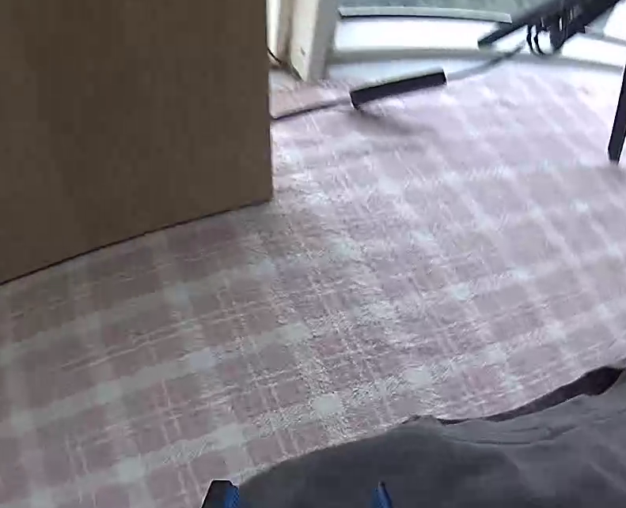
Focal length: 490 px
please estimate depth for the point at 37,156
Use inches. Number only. 8.1
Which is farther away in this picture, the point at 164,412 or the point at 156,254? point at 156,254
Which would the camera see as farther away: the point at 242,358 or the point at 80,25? point at 242,358
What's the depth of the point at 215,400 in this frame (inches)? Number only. 8.4
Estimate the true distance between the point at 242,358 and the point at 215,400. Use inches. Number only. 1.0
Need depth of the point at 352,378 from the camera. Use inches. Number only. 9.0
